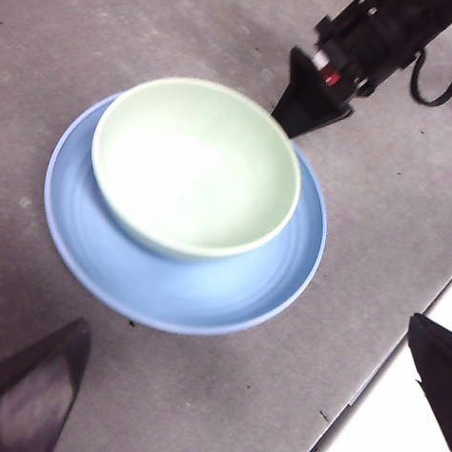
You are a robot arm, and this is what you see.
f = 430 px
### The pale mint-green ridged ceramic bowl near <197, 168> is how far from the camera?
344 mm

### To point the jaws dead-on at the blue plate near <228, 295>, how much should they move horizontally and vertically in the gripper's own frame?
left by 18 mm, then down by 87 mm

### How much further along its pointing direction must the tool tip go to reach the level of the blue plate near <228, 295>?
171 mm

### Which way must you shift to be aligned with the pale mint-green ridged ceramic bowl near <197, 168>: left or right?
left

